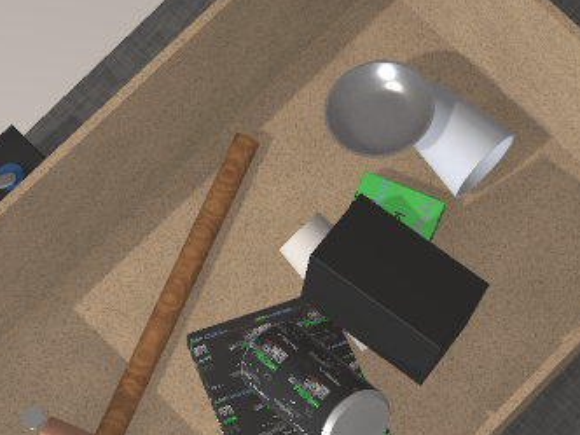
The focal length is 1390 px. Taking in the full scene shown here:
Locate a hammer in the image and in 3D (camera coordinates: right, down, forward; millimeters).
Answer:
(154, 338), at (-123, 110, 1262)

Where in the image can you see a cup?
(462, 142)

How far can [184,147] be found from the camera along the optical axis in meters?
1.301

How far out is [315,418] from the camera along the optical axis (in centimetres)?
104.4

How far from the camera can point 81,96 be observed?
136.3 cm

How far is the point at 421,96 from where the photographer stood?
125.7 centimetres

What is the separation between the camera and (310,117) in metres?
1.339

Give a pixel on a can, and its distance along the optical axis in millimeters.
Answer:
(315,392), 1053 millimeters

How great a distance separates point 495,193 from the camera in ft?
4.287

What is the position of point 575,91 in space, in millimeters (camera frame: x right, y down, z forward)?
(246, -108, 1194)

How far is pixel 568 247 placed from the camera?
4.224 feet

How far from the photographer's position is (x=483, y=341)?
1.268 m
